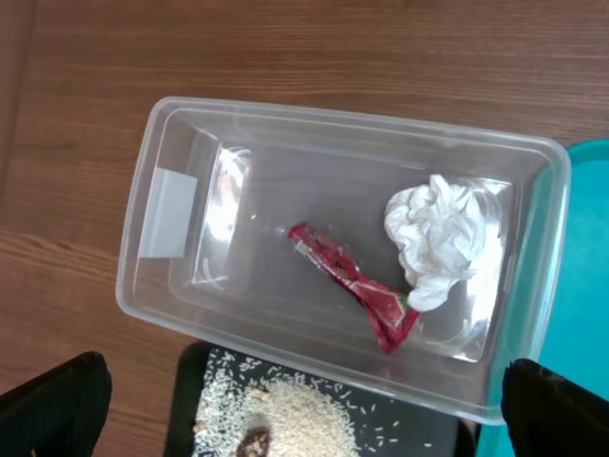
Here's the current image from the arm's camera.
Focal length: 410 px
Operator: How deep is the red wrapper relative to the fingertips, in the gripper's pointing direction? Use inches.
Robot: About 8.4 inches.
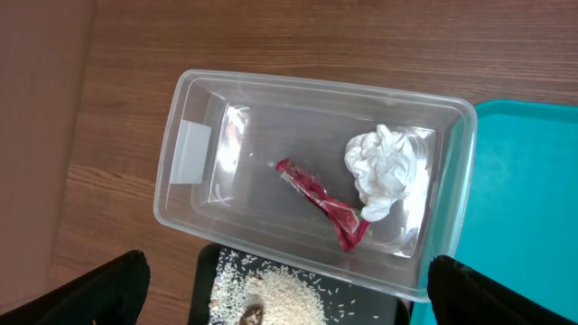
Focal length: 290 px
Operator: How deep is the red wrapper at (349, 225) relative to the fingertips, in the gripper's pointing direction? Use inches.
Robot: About 8.5 inches.
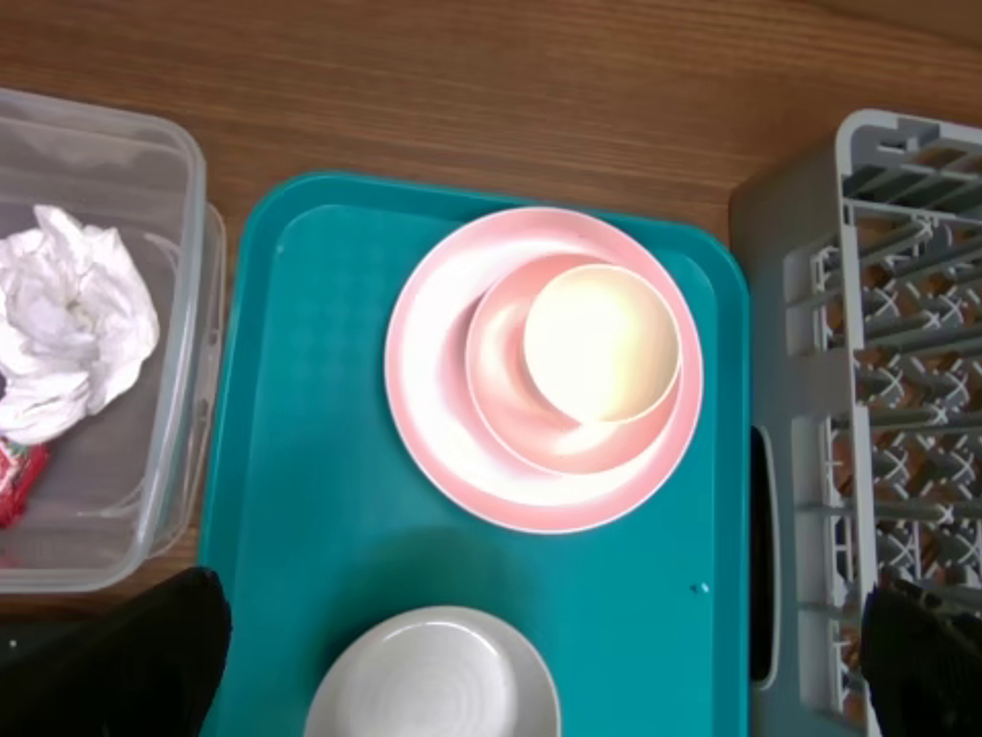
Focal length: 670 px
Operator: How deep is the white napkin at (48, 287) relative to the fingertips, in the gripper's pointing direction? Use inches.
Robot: About 8.2 inches.
